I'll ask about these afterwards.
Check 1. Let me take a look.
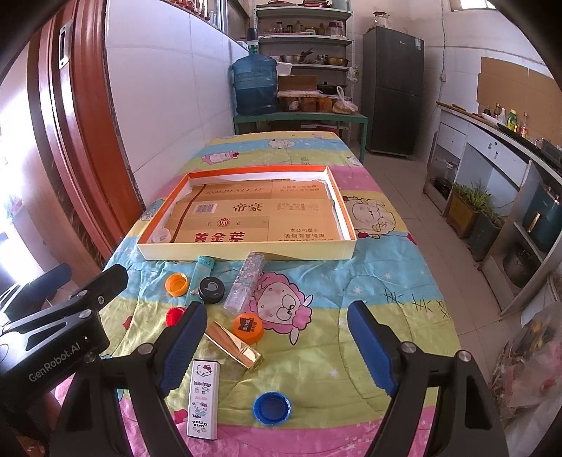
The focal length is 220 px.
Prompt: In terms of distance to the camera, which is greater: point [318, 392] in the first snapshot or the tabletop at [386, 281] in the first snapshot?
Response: The tabletop at [386, 281] in the first snapshot.

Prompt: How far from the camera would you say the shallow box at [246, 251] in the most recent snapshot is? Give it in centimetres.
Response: Approximately 26.3 cm.

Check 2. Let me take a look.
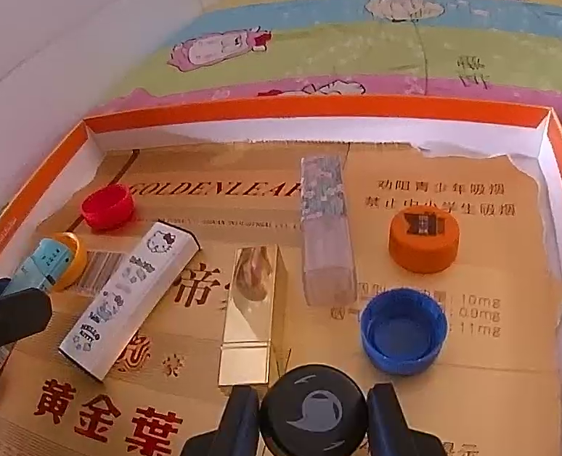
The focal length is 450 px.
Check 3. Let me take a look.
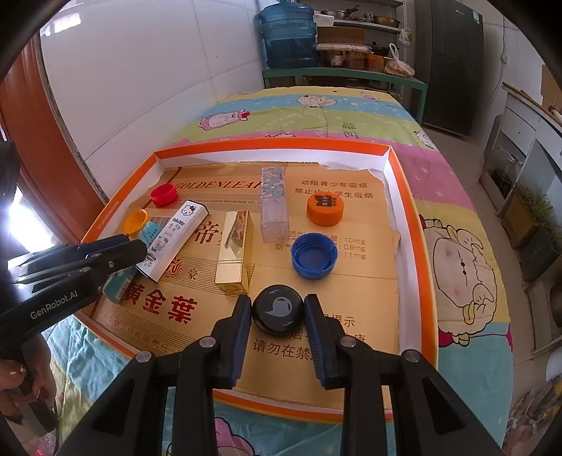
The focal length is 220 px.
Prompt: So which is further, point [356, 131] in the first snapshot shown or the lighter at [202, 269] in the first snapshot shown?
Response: Point [356, 131] in the first snapshot shown.

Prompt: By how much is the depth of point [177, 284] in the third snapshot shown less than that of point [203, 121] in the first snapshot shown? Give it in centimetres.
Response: 56.0 cm.

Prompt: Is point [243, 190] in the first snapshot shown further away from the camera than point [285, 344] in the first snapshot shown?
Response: Yep.

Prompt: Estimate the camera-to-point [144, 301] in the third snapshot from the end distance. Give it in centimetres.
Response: Approximately 23.0 cm.

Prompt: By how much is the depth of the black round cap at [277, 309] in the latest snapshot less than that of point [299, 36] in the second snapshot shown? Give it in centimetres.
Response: 29.4 cm.

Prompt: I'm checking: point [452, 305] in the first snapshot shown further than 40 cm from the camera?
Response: Yep.

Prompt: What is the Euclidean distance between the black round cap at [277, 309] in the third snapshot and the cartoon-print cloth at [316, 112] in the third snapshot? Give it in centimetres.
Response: Approximately 36.3 cm.

